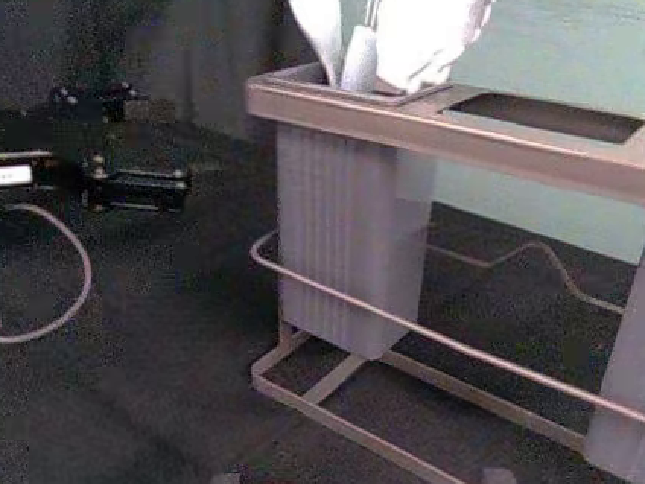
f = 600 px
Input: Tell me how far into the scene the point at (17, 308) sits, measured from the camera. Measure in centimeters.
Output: 37.7
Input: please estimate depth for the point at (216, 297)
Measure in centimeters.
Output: 39.2
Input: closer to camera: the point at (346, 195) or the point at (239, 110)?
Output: point at (346, 195)
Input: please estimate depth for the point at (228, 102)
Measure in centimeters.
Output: 90.6
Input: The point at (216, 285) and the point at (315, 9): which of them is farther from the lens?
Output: point at (216, 285)
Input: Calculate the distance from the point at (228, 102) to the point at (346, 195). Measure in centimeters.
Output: 69.9
